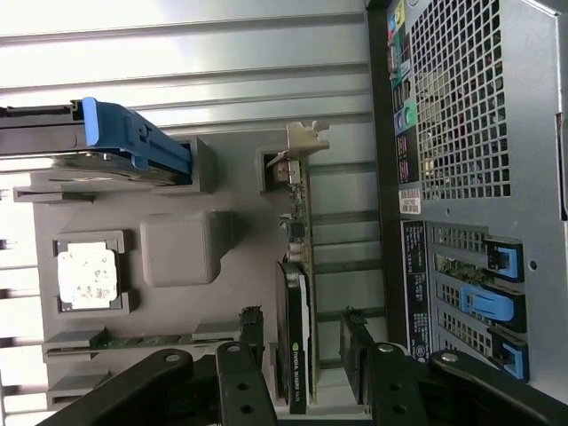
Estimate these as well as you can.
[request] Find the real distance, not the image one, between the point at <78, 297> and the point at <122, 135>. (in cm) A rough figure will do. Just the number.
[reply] 19
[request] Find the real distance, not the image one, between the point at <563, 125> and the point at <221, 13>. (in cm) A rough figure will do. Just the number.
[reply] 25
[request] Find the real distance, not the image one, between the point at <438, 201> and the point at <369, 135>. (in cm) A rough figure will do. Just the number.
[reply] 10
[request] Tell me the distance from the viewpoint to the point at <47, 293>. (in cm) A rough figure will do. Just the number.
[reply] 27
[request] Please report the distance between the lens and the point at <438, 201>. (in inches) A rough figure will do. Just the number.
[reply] 8
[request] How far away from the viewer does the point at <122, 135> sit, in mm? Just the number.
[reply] 126
